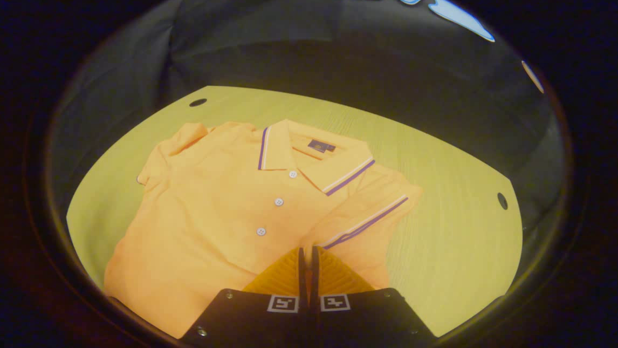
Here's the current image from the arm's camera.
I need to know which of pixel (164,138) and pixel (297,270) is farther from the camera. pixel (164,138)
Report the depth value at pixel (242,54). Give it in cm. 37.5
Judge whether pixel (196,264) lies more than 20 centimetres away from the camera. nope
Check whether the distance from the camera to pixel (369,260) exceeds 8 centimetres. yep
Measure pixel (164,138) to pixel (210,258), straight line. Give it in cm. 30.3
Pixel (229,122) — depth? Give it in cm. 28.5
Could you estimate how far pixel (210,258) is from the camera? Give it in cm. 13.0
